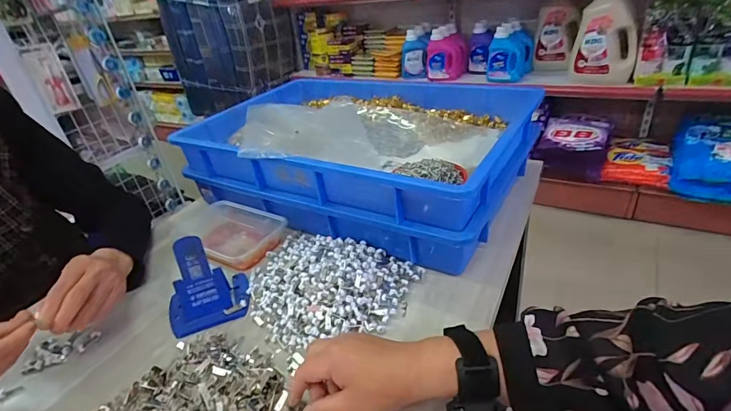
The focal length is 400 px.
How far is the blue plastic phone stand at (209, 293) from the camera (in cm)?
51.0
